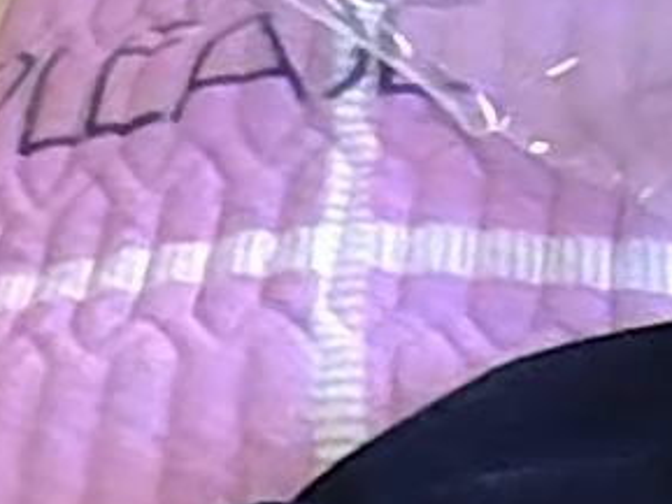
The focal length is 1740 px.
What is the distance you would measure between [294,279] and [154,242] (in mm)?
50

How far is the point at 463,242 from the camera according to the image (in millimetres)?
466

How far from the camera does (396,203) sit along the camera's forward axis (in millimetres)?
485

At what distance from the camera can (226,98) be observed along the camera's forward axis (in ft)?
1.685

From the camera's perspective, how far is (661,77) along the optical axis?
460 mm

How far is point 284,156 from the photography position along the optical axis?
0.500 metres

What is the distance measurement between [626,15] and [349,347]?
125mm

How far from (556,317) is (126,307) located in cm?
11.6

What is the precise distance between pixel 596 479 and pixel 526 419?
0.067ft

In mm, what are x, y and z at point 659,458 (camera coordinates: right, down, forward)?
(74, 48, 399)

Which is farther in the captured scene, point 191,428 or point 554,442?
point 191,428

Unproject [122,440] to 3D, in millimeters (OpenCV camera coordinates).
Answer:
(-52, 46, 440)

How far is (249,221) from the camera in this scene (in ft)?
1.617

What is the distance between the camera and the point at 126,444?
43.9 cm

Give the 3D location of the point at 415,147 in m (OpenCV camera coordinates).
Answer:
(0.022, -0.029, 0.487)

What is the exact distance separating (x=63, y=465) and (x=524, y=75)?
0.161m

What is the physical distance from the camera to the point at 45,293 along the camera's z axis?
1.627 feet

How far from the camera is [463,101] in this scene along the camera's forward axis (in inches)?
18.97

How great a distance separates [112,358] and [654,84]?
16.0 cm
